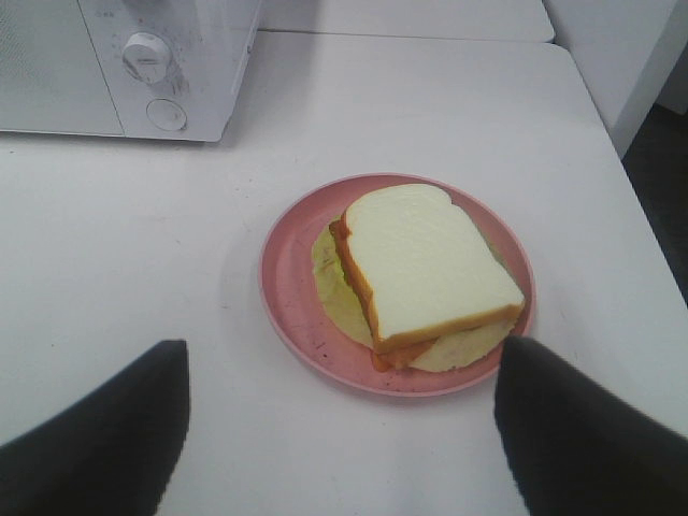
**Question:** Camera distance of the point at x=205, y=82? A rough figure will do.
**Answer:** 19 inches

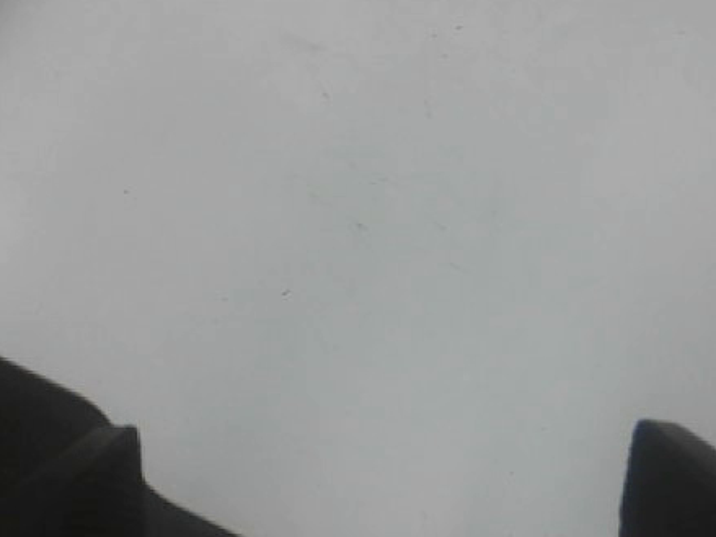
**Question:** Camera distance of the point at x=234, y=35? A rough figure will do.
**Answer:** 18 inches

